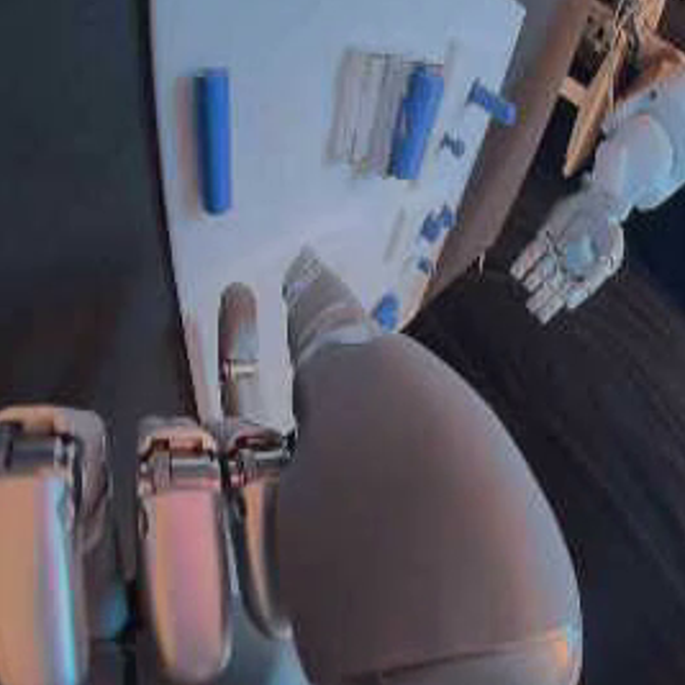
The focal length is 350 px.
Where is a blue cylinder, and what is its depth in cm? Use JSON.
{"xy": [211, 88], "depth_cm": 10.9}
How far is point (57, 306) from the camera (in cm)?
12.9
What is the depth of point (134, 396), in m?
0.197
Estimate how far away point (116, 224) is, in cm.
13.1
